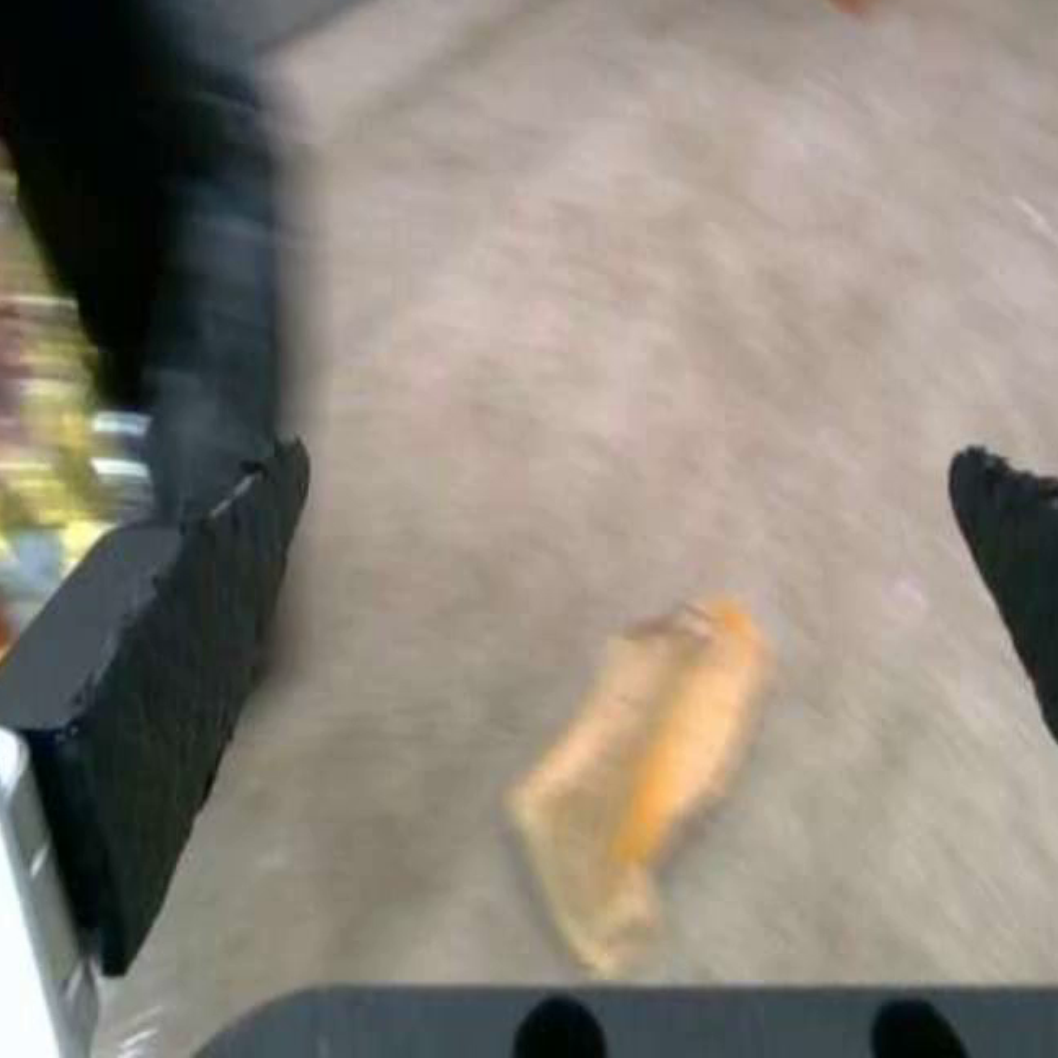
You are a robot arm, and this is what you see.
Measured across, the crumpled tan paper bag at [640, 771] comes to 0.086 meters.
